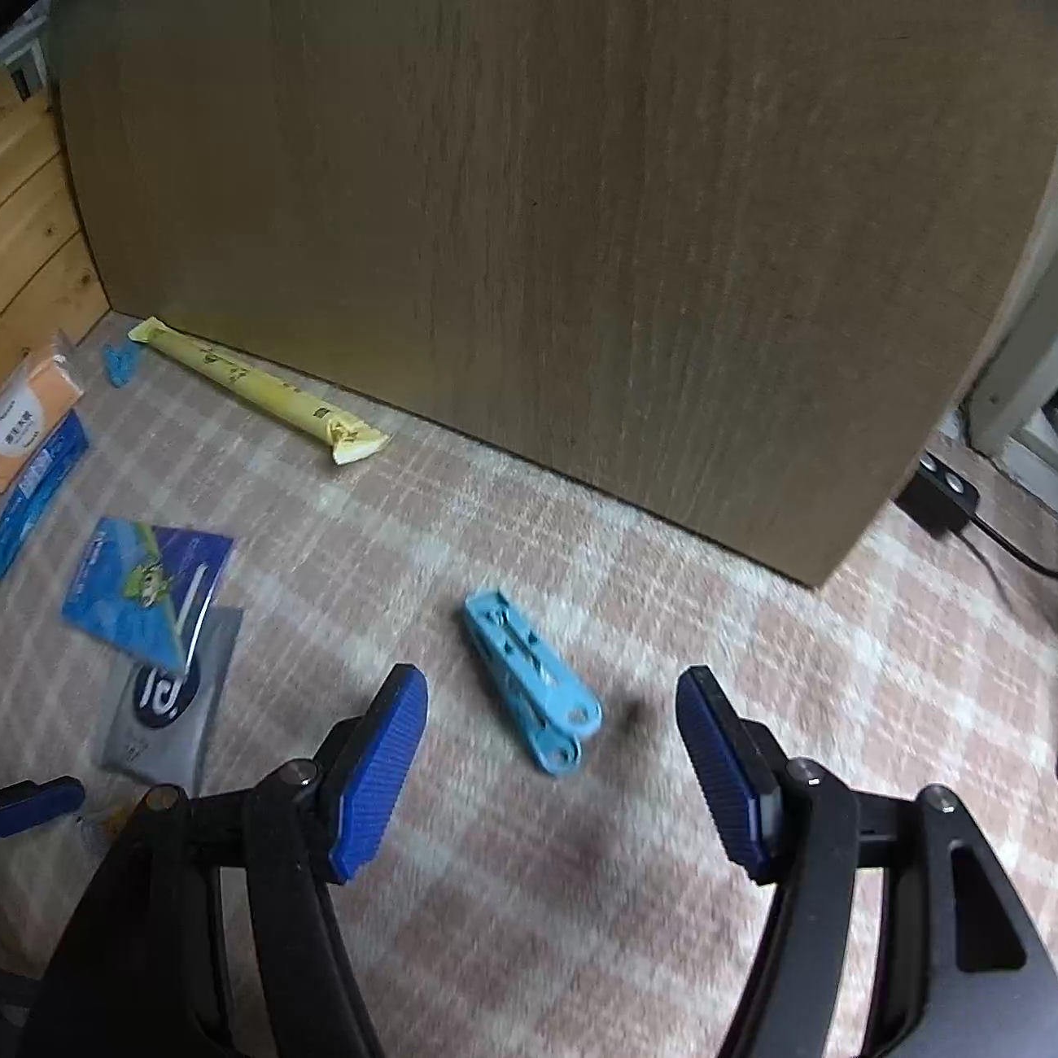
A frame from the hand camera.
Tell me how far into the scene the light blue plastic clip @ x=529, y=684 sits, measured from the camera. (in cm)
That's 11.8 centimeters.

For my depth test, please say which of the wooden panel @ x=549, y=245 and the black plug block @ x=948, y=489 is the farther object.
Probably the black plug block.

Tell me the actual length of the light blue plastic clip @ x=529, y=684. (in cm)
Roughly 5.5 centimeters.

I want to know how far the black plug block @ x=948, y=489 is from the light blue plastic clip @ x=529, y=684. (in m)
Somewhere around 0.164 meters.

